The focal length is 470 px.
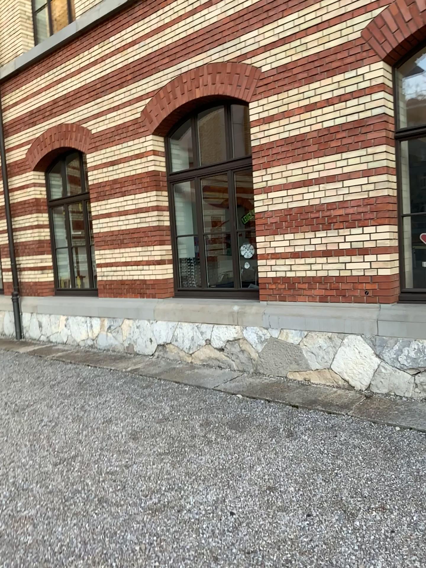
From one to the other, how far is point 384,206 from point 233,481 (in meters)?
2.96

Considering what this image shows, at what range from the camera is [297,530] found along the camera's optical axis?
261 cm

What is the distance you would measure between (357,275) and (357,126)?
150 centimetres

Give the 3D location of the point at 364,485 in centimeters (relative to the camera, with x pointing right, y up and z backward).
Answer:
(97, -133, -301)

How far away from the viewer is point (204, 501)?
9.75ft

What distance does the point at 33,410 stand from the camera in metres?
4.97

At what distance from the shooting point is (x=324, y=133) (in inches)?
196

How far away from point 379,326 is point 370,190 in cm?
135

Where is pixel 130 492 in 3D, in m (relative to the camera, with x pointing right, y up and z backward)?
(-0.54, -1.44, -3.17)

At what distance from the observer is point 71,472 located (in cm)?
354

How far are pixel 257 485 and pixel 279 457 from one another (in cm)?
45

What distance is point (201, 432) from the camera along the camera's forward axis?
161 inches

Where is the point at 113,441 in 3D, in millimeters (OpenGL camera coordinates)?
(-850, -1406, -4051)

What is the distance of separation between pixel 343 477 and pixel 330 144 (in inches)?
129

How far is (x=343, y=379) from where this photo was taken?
489 cm

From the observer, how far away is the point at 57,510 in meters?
3.02

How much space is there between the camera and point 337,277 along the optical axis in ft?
16.3
